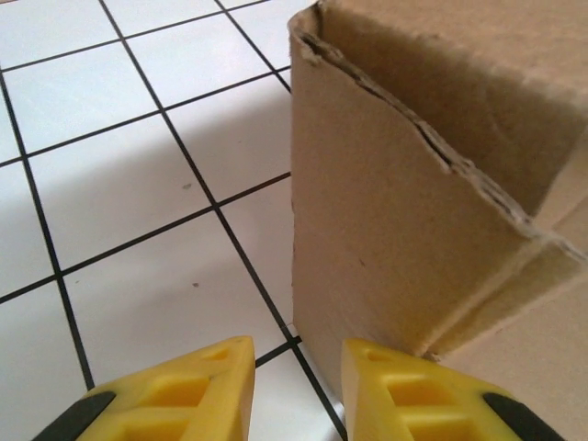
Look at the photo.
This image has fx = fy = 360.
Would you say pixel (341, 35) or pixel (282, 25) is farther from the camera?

pixel (282, 25)

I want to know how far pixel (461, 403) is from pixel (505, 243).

1.1 inches

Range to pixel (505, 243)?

2.2 inches

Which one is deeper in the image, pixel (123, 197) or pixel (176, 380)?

pixel (123, 197)

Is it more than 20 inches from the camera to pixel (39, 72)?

no

